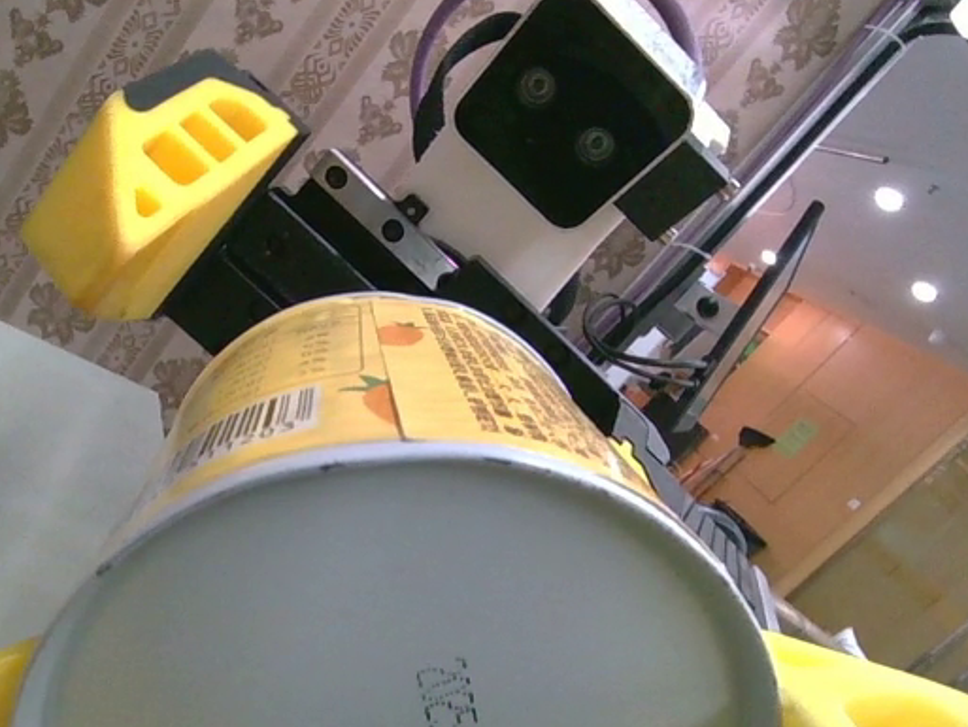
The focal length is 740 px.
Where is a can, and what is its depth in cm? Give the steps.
Location: (395, 614)
Opposite edges: (97, 573), (721, 573)
Span in pixels = 721 − 97 = 624 px
Physical span ≈ 5.3 cm
Distance = focal length × physical span ÷ span in pixels = 740 × 5.3 ÷ 624 = 6.3 cm
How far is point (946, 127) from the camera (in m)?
3.04
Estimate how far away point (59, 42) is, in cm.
63.9
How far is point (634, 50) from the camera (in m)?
0.15
